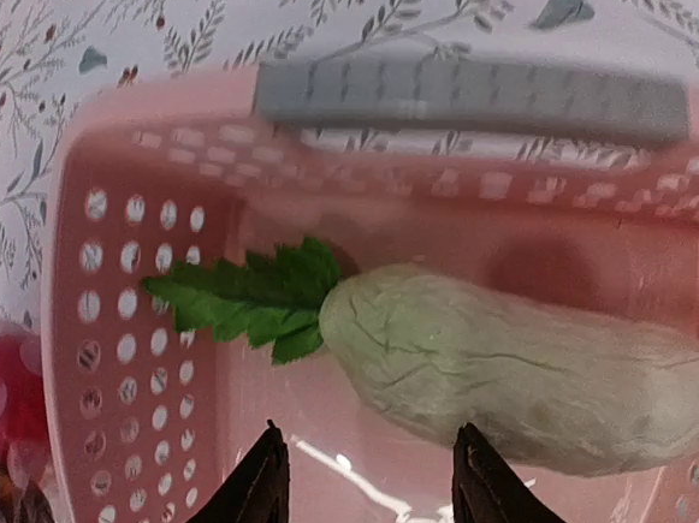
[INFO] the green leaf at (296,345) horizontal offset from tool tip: 2.3 cm left
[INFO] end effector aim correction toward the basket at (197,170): 5.5 cm left / 5.3 cm up
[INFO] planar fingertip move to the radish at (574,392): 4.8 cm right / 1.9 cm up
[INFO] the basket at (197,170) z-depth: 12.5 cm
